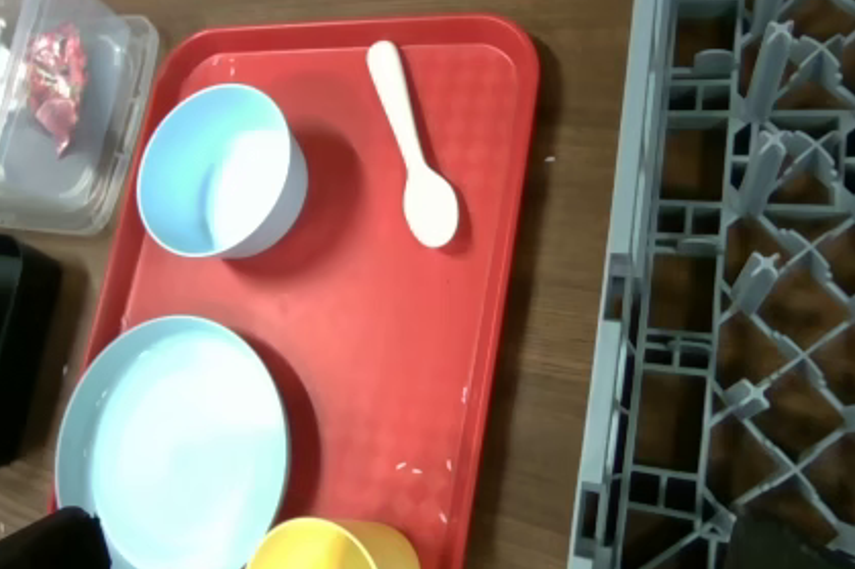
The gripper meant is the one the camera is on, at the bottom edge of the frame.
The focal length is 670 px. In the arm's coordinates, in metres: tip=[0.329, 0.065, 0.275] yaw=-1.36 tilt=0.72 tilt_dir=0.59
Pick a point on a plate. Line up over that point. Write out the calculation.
Plate: pixel (170, 447)
Where the gripper would land: (577, 481)
Offset right in the image ≈ -0.267 m
Offset up in the image ≈ 0.018 m
Image right, in the arm's axes = (cos(yaw), sin(yaw)) = (cos(-1.36), sin(-1.36)) = (0.209, -0.978)
Image up, in the arm's axes = (-sin(yaw), cos(yaw)) = (0.978, 0.209)
Move = offset right × image right + offset up × image up = -0.267 × (0.209, -0.978) + 0.018 × (0.978, 0.209) = (-0.038, 0.265) m
New position = tip + move = (0.329, 0.065) + (-0.038, 0.265) = (0.291, 0.330) m
Distance to move = √((-0.038)² + 0.265²) = 0.268 m
Lined up already (within 0.02 m)? 0.268 ≥ 0.02, so no
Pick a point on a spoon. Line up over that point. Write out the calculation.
Spoon: pixel (429, 192)
Where the gripper would land: (577, 481)
Offset right in the image ≈ -0.080 m
Offset up in the image ≈ 0.174 m
Image right, in the arm's axes = (cos(yaw), sin(yaw)) = (cos(-1.36), sin(-1.36)) = (0.209, -0.978)
Image up, in the arm's axes = (-sin(yaw), cos(yaw)) = (0.978, 0.209)
Move = offset right × image right + offset up × image up = -0.080 × (0.209, -0.978) + 0.174 × (0.978, 0.209) = (0.153, 0.115) m
New position = tip + move = (0.329, 0.065) + (0.153, 0.115) = (0.482, 0.180) m
Distance to move = √(0.153² + 0.115²) = 0.191 m
Lined up already (within 0.02 m)? 0.191 ≥ 0.02, so no
